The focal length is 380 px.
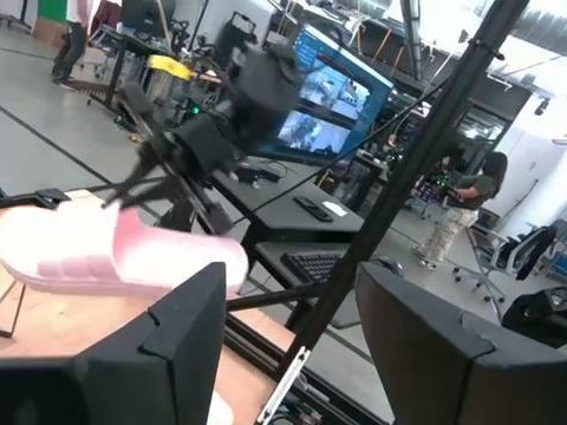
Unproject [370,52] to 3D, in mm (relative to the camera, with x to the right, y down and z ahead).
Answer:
(1101, -2045, 4960)

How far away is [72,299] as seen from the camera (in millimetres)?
698

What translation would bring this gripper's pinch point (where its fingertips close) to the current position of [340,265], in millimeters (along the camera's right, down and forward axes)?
(93, 70, 552)

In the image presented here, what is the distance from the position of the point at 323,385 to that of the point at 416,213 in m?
4.82

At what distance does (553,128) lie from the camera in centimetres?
497.9

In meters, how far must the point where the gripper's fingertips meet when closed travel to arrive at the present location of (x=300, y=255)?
1.00

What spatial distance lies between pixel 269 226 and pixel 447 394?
1.02 metres

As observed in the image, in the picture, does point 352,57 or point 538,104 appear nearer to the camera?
point 352,57

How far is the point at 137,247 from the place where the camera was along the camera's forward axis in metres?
0.40

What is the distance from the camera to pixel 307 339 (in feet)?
2.32

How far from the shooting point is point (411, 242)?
15.305ft

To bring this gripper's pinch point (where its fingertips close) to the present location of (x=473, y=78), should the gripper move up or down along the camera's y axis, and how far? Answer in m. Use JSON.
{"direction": "up", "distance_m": 0.207}

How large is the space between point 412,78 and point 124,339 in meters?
5.32

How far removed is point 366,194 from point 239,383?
2973 millimetres

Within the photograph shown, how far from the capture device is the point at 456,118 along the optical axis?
0.57 meters

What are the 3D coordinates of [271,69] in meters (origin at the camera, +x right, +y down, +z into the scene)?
(-0.013, -0.140, 0.374)

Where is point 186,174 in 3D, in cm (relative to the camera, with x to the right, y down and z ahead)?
(-10.1, -3.9, 39.0)

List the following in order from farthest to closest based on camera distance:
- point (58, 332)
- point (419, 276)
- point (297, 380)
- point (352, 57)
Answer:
point (419, 276), point (352, 57), point (297, 380), point (58, 332)

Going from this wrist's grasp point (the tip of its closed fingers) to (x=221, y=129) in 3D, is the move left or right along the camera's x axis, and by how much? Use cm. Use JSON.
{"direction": "left", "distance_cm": 7.0}

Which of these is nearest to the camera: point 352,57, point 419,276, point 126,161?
point 352,57

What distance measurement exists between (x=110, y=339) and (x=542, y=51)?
14.985 ft

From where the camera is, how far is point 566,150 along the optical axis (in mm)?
5011

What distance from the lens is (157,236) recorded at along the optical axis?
1.378ft

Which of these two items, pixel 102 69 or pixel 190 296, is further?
pixel 102 69

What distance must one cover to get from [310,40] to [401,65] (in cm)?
425.5

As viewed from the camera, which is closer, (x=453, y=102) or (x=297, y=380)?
(x=453, y=102)

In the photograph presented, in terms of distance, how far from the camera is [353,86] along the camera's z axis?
134.8 centimetres
